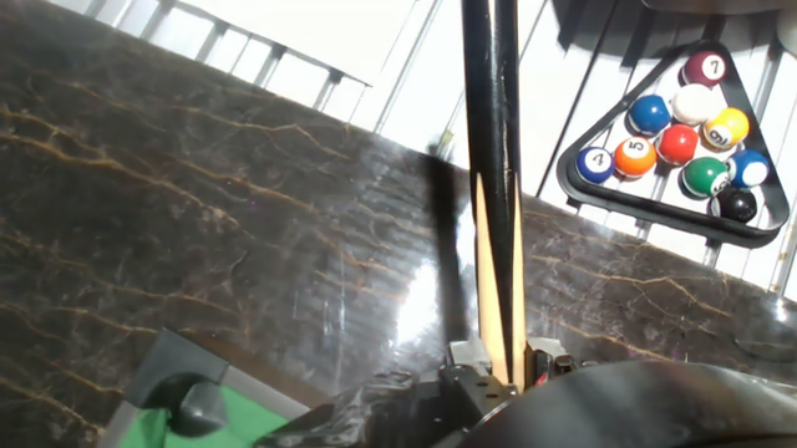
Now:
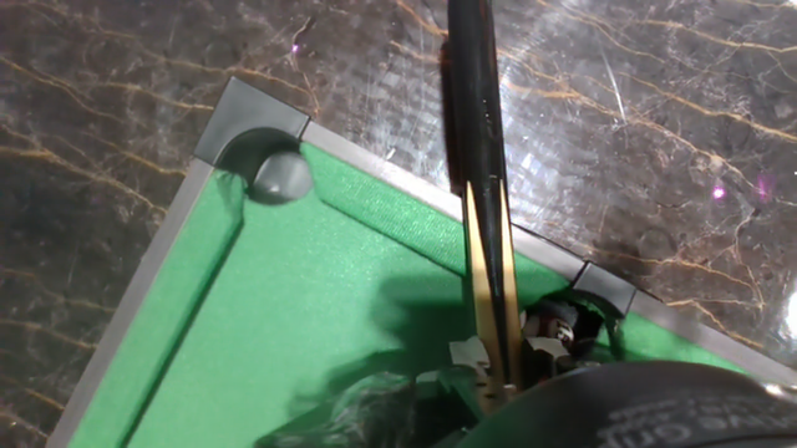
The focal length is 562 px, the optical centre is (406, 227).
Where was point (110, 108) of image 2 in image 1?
[56, 330]
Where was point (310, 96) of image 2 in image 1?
[242, 319]
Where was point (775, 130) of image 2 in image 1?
[645, 350]
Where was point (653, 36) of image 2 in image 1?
[536, 269]
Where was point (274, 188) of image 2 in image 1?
[199, 412]
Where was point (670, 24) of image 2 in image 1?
[550, 259]
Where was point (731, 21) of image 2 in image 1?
[601, 257]
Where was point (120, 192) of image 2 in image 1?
[56, 410]
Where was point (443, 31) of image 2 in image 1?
[362, 263]
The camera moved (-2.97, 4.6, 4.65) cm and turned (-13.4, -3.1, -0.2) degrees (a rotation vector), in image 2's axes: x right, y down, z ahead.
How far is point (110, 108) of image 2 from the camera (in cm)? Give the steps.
In image 1: (56, 330)
Lens distortion: small
Without the rotation = (56, 330) rotated by (13.4, 3.1, 0.2) degrees = (101, 195)
Parallax in y = 195 - 108 = 87 px
Pixels from centre = 195 - 227 = -32 px
Depth = (focal length · move down - pixels from centre · move ahead) / parallax = (562 · 4.6 - (-32) · 4.65) / 87 = (2585.2 - (-148.8)) / 87 = 2734 / 87 = 31.4 cm
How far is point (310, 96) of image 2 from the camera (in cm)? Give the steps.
In image 1: (242, 319)
Lens distortion: small
Without the rotation = (242, 319) rotated by (13.4, 3.1, 0.2) degrees = (276, 186)
Parallax in y = 186 - 96 = 90 px
Pixels from centre = 186 - 227 = -41 px
Depth = (focal length · move down - pixels from centre · move ahead) / parallax = (562 · 4.6 - (-41) · 4.65) / 90 = (2585.2 - (-190.65)) / 90 = 2775.85 / 90 = 30.8 cm
